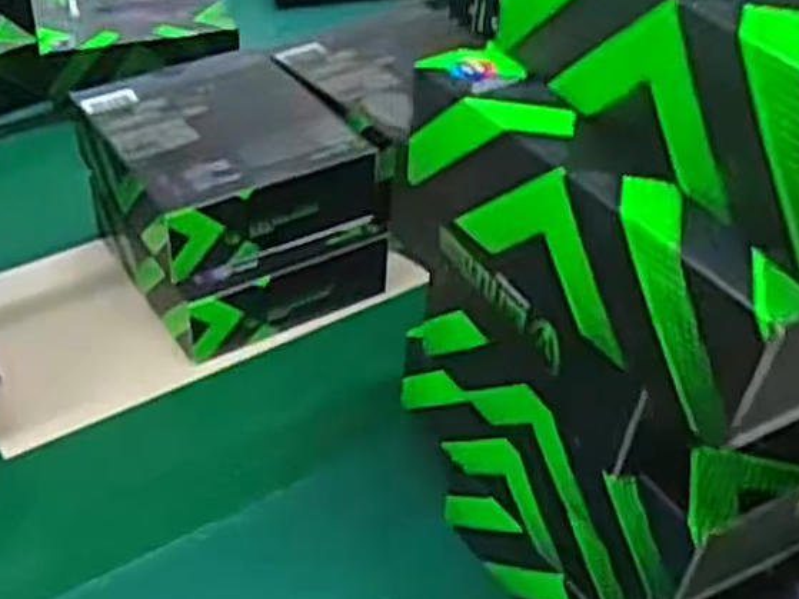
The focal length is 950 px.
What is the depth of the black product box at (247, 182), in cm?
68.6
